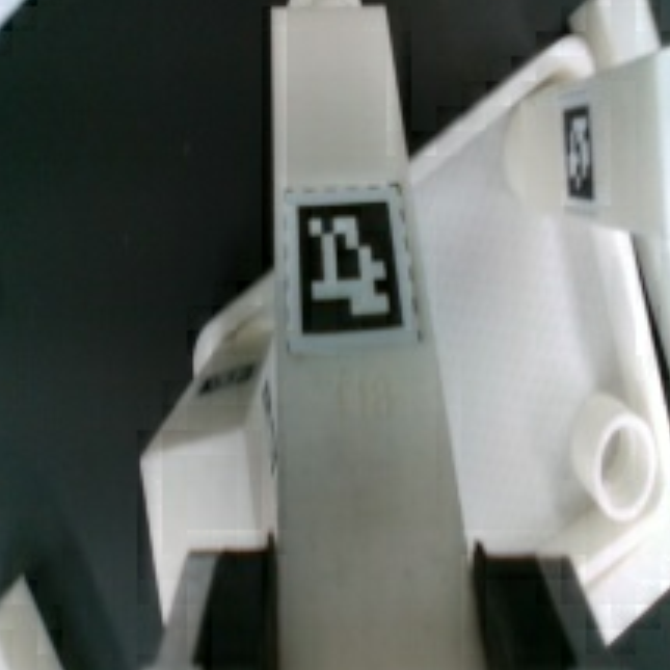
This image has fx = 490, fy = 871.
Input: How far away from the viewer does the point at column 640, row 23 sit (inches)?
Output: Maybe 9.0 inches.
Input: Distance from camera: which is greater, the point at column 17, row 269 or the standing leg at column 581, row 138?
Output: The point at column 17, row 269 is further.
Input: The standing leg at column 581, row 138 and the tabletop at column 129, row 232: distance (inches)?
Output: Just about 8.7 inches.
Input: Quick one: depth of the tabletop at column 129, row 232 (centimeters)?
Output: About 26.8 centimeters from the camera.
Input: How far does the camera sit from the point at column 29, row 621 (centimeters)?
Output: 28.3 centimeters from the camera.
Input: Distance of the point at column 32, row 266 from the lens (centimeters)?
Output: Maybe 26.9 centimeters.
